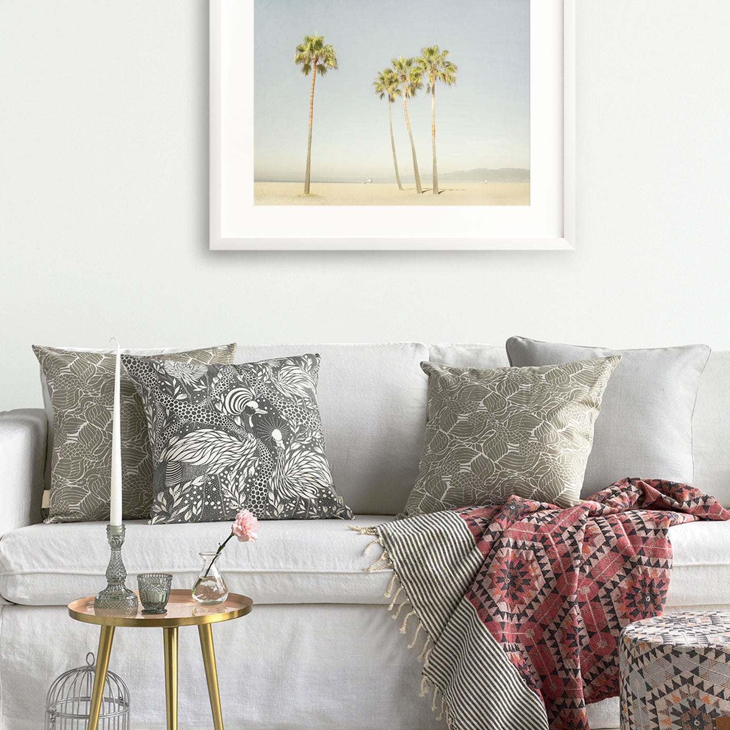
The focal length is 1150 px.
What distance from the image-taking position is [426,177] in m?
3.59

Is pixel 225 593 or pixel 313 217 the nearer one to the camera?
pixel 225 593

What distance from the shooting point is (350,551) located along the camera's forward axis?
2.61 metres

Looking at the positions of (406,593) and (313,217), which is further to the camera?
(313,217)

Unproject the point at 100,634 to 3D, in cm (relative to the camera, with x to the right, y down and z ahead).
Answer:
(-58, 59, 255)

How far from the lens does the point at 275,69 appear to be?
3.61m

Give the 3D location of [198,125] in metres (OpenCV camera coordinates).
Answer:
(-0.52, -0.75, 3.61)

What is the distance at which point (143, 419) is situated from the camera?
3.01m

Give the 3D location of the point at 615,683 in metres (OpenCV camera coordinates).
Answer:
(0.56, 0.71, 2.57)

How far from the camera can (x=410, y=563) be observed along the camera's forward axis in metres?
2.59

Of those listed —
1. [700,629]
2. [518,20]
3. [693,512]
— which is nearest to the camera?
[700,629]

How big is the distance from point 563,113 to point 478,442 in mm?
1255

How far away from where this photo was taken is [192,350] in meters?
3.15

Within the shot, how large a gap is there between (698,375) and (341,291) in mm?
1137

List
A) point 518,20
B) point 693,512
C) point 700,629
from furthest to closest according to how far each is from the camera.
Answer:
point 518,20 > point 693,512 > point 700,629

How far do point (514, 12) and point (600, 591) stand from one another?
74.6 inches

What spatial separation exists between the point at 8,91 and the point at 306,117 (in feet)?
3.03

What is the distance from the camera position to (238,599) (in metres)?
2.37

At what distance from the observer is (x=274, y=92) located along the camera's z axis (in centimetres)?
361

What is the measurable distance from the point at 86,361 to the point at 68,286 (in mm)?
604

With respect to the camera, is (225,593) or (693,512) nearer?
(225,593)

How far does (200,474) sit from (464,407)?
0.68 m

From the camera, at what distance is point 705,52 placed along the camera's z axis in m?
3.55
